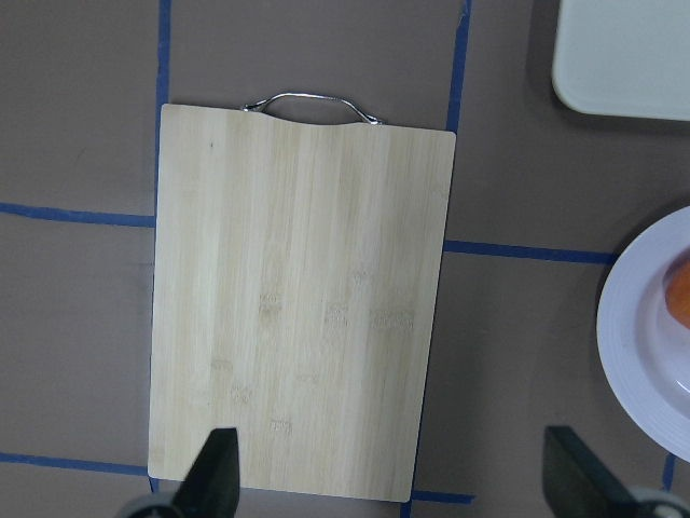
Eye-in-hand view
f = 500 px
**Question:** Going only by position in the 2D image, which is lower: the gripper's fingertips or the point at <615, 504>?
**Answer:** The point at <615, 504> is lower in the 2D image.

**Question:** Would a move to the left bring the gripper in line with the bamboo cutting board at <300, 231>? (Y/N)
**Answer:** Y

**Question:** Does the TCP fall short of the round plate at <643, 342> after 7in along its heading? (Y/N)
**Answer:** Y

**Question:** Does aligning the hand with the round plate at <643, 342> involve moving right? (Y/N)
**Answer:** Y

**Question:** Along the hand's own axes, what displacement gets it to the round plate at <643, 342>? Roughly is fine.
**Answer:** Move 24cm right, 4cm down and 26cm forward.

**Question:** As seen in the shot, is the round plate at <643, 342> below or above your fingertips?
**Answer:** The round plate at <643, 342> appears above the fingertips in the shot.

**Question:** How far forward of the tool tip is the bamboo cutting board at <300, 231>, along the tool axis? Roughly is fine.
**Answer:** Something like 27cm.

